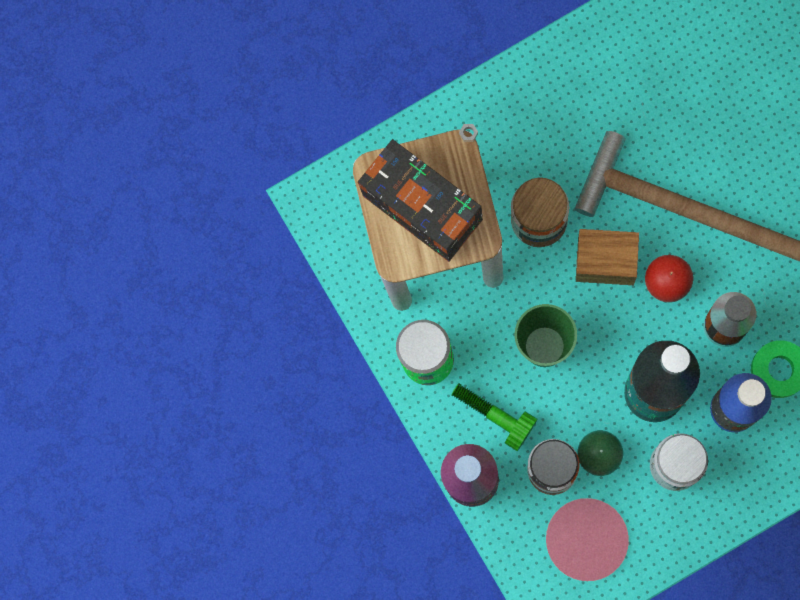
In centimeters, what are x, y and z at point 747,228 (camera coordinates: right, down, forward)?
(43.8, -9.0, 217.0)

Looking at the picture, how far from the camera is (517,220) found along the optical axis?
2136 millimetres

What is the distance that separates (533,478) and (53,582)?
1.179 m

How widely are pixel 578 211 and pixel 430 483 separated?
849mm

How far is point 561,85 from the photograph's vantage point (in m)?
2.245

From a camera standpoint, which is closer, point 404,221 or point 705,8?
point 404,221

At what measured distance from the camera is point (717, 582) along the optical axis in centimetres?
285.8

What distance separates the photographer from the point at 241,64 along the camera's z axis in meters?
3.072

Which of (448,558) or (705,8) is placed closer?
(705,8)

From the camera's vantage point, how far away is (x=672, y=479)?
2048 millimetres

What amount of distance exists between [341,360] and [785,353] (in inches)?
39.65

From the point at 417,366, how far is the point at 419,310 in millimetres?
151

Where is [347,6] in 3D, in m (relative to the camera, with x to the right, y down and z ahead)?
(-0.094, -0.525, 3.078)

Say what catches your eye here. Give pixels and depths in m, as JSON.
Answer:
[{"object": "jar", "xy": [678, 462], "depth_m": 2.051}, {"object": "can", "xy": [425, 352], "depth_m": 2.073}]

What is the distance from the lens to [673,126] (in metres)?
2.225

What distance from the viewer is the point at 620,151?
2210 mm

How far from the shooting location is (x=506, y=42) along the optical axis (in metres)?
3.046
